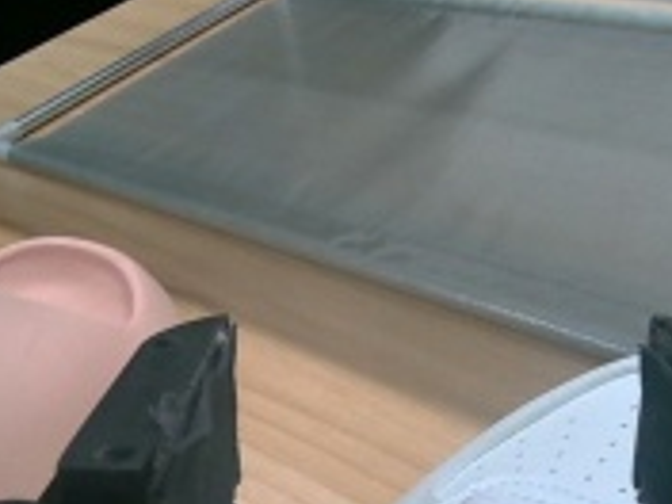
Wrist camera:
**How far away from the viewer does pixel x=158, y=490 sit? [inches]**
2.8

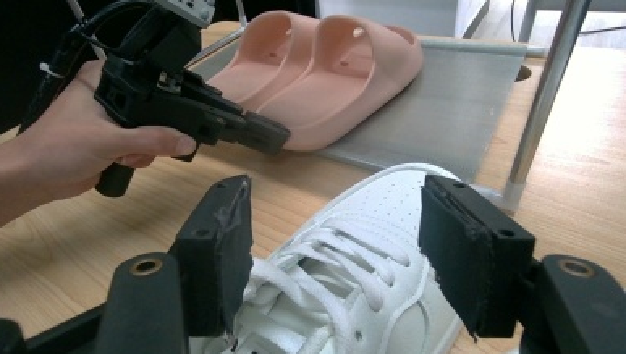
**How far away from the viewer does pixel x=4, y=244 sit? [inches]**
12.0

